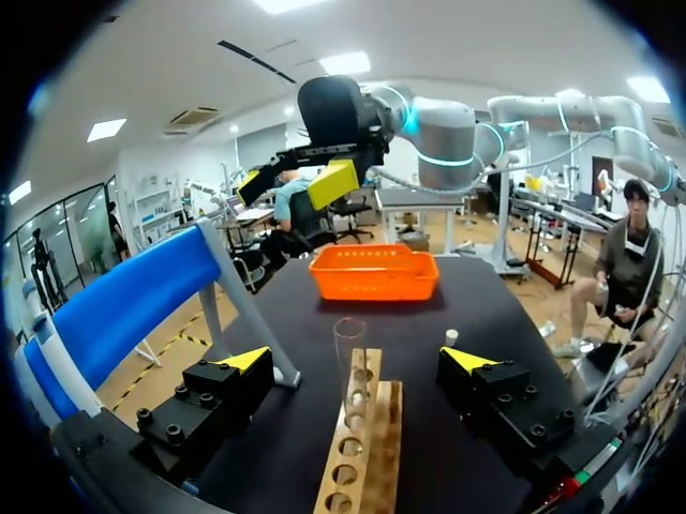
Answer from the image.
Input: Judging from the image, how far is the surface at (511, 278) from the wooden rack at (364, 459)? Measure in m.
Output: Around 2.41 meters
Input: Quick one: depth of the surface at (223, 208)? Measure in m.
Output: Around 2.44 meters
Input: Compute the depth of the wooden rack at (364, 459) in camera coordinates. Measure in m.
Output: Around 0.15 meters
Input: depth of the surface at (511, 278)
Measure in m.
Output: Around 1.94 meters
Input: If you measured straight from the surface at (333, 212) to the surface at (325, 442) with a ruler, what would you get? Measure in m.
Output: Around 3.04 meters
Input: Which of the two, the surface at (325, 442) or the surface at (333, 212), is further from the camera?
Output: The surface at (333, 212)
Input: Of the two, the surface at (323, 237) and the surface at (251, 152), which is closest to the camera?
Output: The surface at (323, 237)
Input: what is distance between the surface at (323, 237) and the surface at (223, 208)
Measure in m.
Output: Around 1.53 meters
